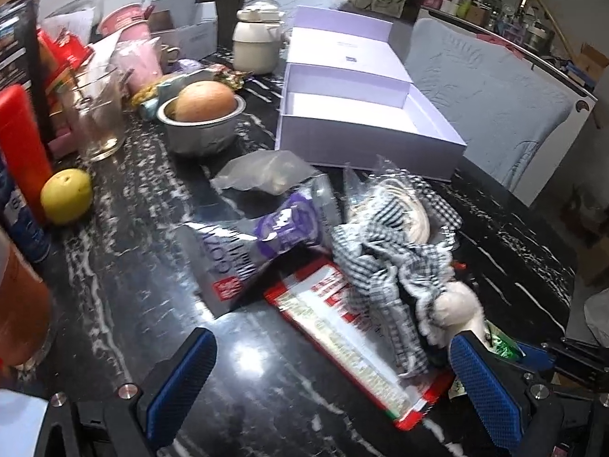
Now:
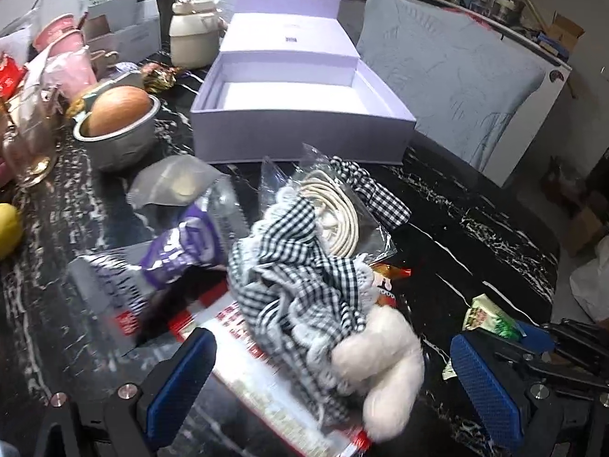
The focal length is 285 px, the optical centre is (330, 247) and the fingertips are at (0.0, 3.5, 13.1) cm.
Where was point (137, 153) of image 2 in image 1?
[219, 144]
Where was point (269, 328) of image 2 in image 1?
[385, 286]
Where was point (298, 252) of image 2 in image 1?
[397, 236]
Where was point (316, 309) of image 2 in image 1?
[417, 276]
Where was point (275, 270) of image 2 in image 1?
[384, 245]
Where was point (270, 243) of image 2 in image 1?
[376, 227]
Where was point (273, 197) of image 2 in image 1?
[360, 195]
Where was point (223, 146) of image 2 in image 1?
[301, 149]
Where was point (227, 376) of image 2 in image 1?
[320, 339]
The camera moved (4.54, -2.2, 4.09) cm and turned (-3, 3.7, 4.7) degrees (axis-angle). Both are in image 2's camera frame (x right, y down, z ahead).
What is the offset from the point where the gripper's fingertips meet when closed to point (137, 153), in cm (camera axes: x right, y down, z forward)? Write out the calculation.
Match in image 1: (219, 144)
Lens distortion: too large to triangulate
Depth ≈ 22.2 cm
Right of the camera ≈ -19.1 cm
Down from the camera ≈ -9.4 cm
Offset = (right, down, depth) - fingertips = (-19.1, -9.4, 22.2) - (0.0, 3.5, 13.1) = (-19.1, -12.9, 9.1) cm
If I closed now, would that point be between the fingertips? no
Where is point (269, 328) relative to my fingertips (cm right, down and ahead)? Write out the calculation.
Match in image 1: (385, 286)
Lens distortion: small
Without the rotation = (385, 286) rotated by (3, -3.7, -4.7) degrees = (368, 267)
Parallax in x = 368 - 269 = 99 px
Pixels from centre = 368 - 330 = 38 px
Depth = (focal length × move right - pixels from centre × move ahead) / parallax = (285 × 4.54 - 38 × 4.09) / 99 = (1293.9 - 155.42) / 99 = 1138.48 / 99 = 11.5 cm
Right of the camera ≈ -2.6 cm
Down from the camera ≈ 3.4 cm
Offset = (right, down, depth) - fingertips = (-2.6, 3.4, 11.5) - (0.0, 3.5, 13.1) = (-2.6, -0.1, -1.6) cm
If I closed now, would that point be between the fingertips? maybe
